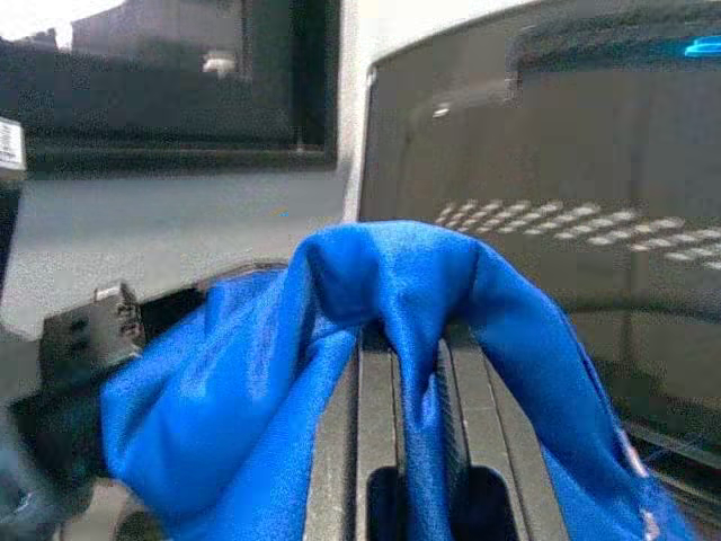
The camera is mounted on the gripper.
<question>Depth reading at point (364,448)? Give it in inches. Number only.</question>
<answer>2.7</answer>
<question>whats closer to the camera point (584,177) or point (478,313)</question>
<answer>point (478,313)</answer>
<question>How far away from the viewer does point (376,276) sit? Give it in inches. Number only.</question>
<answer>3.7</answer>
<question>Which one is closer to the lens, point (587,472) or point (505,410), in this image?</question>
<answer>point (505,410)</answer>
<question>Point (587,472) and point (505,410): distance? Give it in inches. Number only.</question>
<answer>1.7</answer>
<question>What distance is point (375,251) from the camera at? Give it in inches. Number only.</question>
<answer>3.8</answer>
